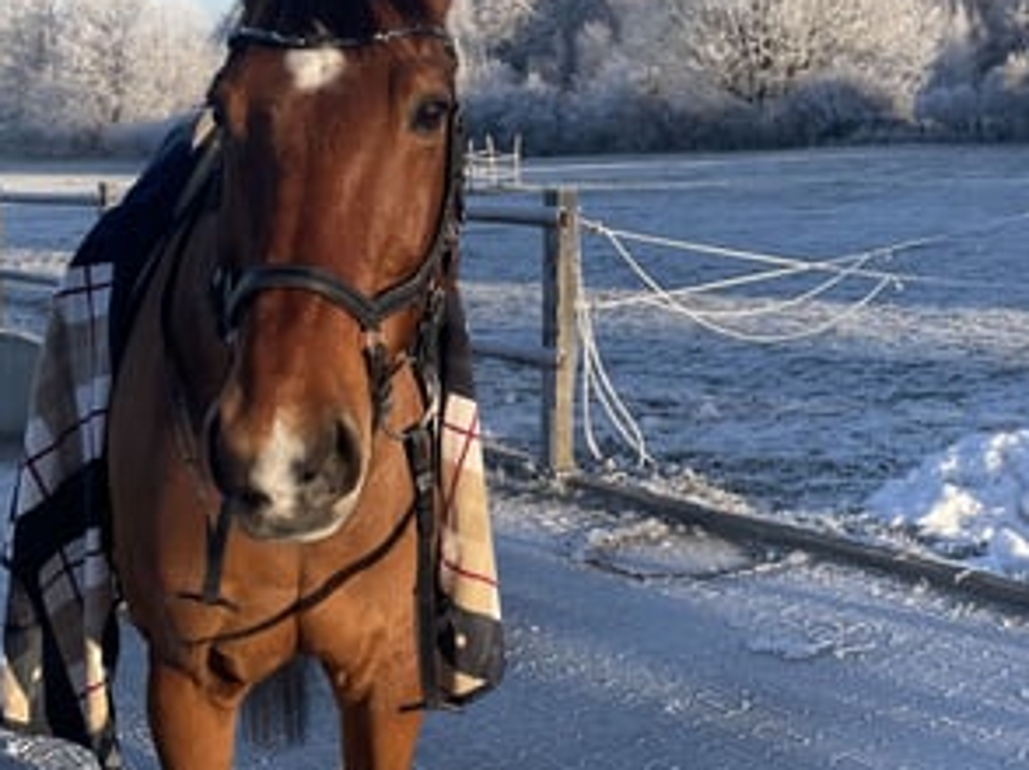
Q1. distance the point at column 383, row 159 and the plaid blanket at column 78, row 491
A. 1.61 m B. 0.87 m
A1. B

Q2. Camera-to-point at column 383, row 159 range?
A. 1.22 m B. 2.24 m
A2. B

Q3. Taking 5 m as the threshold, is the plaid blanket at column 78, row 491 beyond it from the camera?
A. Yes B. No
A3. B

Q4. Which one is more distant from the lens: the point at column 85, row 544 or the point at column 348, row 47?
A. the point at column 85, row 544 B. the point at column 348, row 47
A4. A

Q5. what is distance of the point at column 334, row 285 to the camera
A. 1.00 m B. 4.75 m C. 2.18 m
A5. C

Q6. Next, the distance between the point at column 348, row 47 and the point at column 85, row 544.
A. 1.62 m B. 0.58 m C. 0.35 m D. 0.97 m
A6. D

